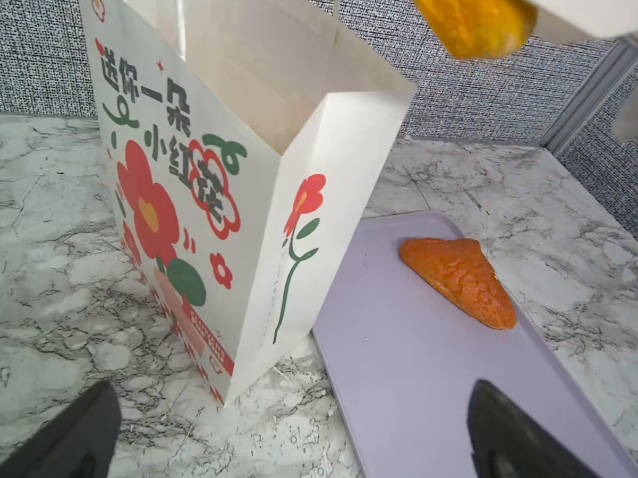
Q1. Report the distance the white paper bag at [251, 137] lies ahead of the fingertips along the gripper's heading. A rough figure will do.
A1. roughly 7 cm

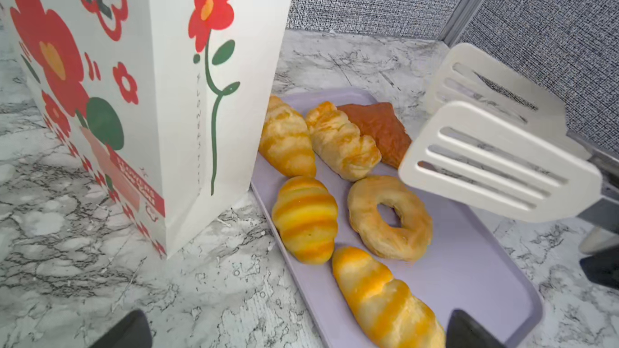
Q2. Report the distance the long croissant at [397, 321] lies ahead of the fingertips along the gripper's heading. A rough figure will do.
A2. roughly 11 cm

